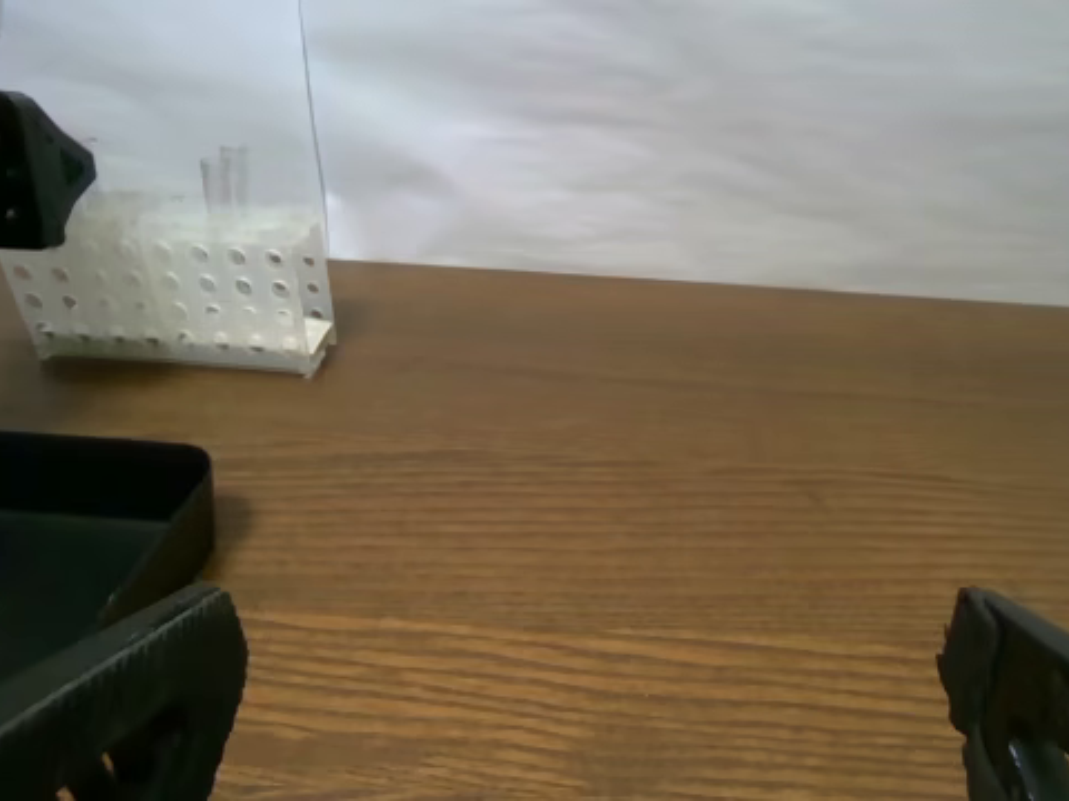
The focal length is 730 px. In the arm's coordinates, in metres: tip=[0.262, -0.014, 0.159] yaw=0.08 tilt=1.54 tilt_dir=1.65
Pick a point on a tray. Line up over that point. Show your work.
Tray: pixel (16, 535)
Where the gripper would land: below the image
Offset right in the image ≈ -0.257 m
Offset up in the image ≈ 0.181 m
Image right, in the arm's axes = (cos(yaw), sin(yaw)) = (cos(0.08), sin(0.08)) = (0.997, 0.080)
Image up, in the arm's axes = (-sin(yaw), cos(yaw)) = (-0.080, 0.997)
Move = offset right × image right + offset up × image up = -0.257 × (0.997, 0.080) + 0.181 × (-0.080, 0.997) = (-0.271, 0.160) m
Goal = tip + move = (0.262, -0.014) + (-0.271, 0.160) = (-0.009, 0.146) m
Length of the move = √((-0.271)² + 0.160²) = 0.315 m
Lined up before the move (within 0.02 m)? 0.315 ≥ 0.02, so no
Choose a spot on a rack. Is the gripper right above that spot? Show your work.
Rack: pixel (174, 290)
Where the gripper would land: below the image
Offset right in the image ≈ -0.256 m
Offset up in the image ≈ 0.346 m
Image right, in the arm's axes = (cos(yaw), sin(yaw)) = (cos(0.08), sin(0.08)) = (0.997, 0.080)
Image up, in the arm's axes = (-sin(yaw), cos(yaw)) = (-0.080, 0.997)
Move = offset right × image right + offset up × image up = -0.256 × (0.997, 0.080) + 0.346 × (-0.080, 0.997) = (-0.283, 0.324) m
Goal = tip + move = (0.262, -0.014) + (-0.283, 0.324) = (-0.021, 0.310) m
Length of the move = √((-0.283)² + 0.324²) = 0.430 m
Lined up (within 0.02 m)? 0.430 ≥ 0.02, so no
